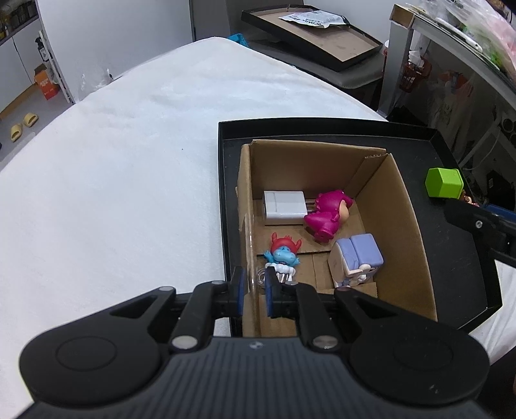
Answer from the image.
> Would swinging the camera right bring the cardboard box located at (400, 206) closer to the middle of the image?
yes
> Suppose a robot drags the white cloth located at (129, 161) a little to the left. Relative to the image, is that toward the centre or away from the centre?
away from the centre
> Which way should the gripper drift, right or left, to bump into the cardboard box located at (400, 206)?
right
